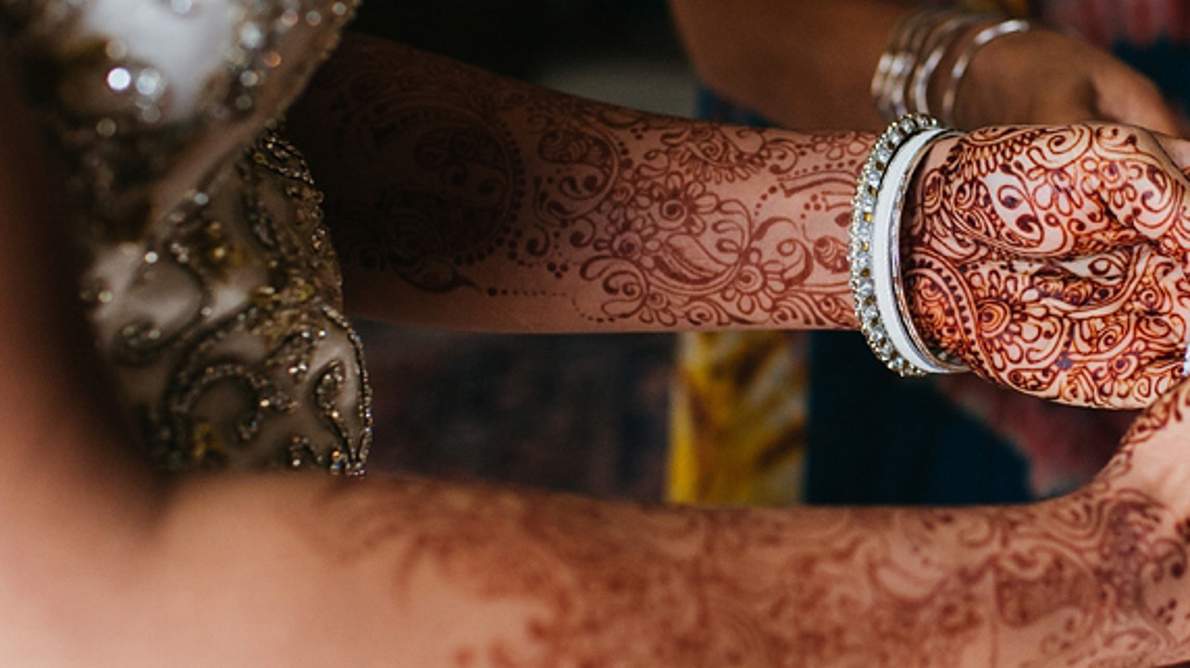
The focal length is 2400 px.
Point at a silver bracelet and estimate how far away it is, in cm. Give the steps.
Location: (889, 248)
Opposite edges: (889, 125), (893, 373)
Span in the image = √((893 − 889)² + (373 − 125)²) = 248 px
Real span ≈ 7.7 cm
Distance = focal length × real span ÷ span in the image = 2400 × 7.7 ÷ 248 = 74.5 cm
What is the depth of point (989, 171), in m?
0.74
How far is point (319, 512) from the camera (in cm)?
54.0
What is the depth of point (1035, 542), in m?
0.59
